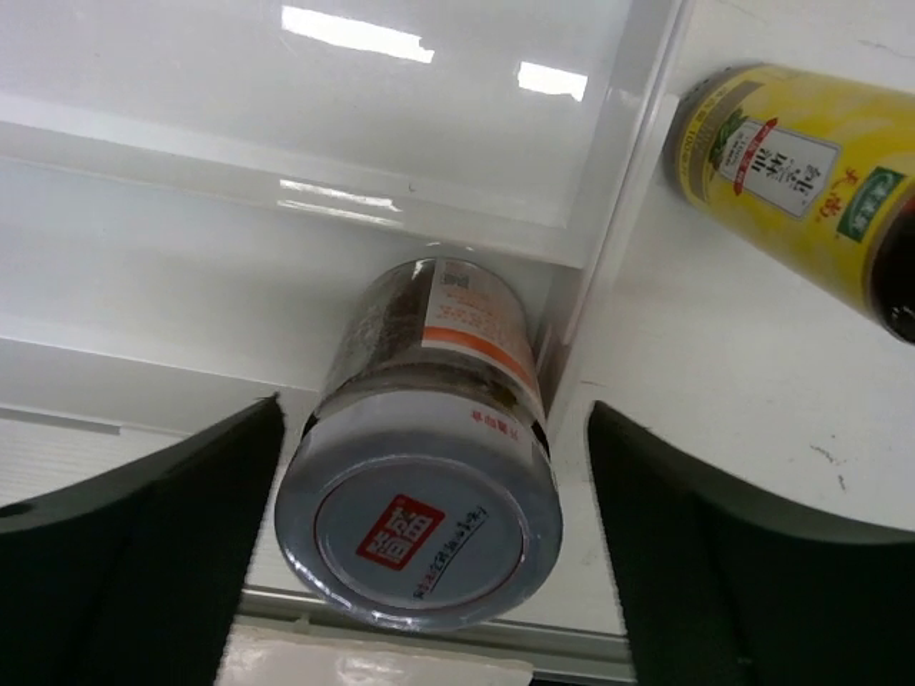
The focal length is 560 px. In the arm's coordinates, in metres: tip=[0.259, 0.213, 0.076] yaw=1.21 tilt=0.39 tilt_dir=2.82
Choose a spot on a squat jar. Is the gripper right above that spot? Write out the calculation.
Squat jar: at (431, 472)
Where the gripper would land: (433, 413)
Offset right in the picture ≈ 0.002 m
Offset up in the picture ≈ 0.014 m (measured in the arm's xy plane; from this camera angle, the point appears below the landing spot)
Picture right, in the arm's axes = (cos(yaw), sin(yaw)) = (cos(1.21), sin(1.21)) = (0.353, 0.936)
Picture up, in the arm's axes = (-sin(yaw), cos(yaw)) = (-0.936, 0.353)
Move = offset right * picture right + offset up * picture up = 0.002 * (0.353, 0.936) + 0.014 * (-0.936, 0.353) = (-0.012, 0.007) m
Goal = tip + move = (0.259, 0.213) + (-0.012, 0.007) = (0.247, 0.220) m
Distance to move = sqrt((-0.012)^2 + 0.007^2) = 0.014 m
Lined up (within 0.02 m)? 0.014 < 0.02, so yes
